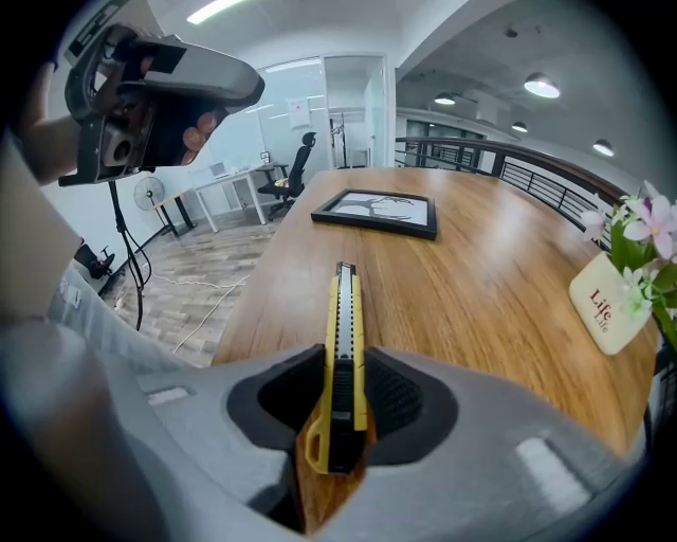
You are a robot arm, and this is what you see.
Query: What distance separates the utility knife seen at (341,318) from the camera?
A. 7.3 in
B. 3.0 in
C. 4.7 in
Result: C. 4.7 in
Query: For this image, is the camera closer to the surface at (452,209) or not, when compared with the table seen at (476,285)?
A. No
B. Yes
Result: A. No
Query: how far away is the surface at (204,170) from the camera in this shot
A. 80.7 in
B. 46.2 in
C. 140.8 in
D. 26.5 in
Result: A. 80.7 in
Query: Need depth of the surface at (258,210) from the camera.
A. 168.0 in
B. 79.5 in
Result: B. 79.5 in
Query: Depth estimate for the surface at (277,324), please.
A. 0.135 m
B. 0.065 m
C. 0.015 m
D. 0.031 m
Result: A. 0.135 m
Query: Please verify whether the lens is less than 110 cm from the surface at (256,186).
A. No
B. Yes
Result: A. No
